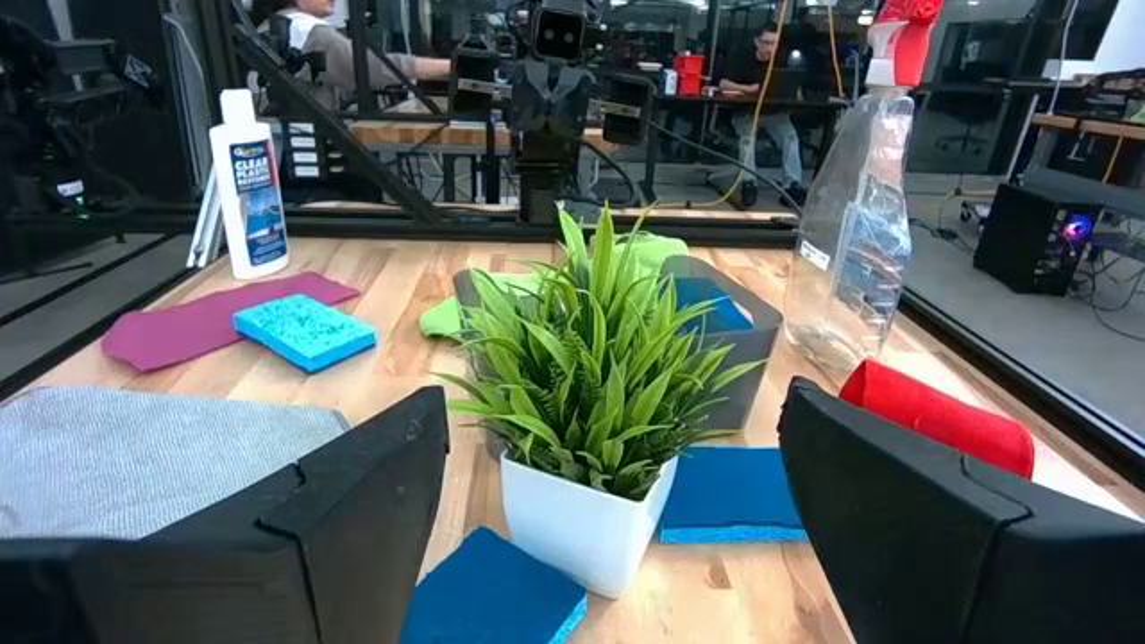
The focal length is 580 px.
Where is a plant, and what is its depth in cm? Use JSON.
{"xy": [594, 387], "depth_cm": 21.6}
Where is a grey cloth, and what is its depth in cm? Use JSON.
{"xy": [126, 458], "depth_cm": 33.0}
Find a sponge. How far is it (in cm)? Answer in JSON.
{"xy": [312, 333], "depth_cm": 45.6}
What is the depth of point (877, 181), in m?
0.428
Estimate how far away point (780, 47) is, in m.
4.219
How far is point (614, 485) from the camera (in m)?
0.233
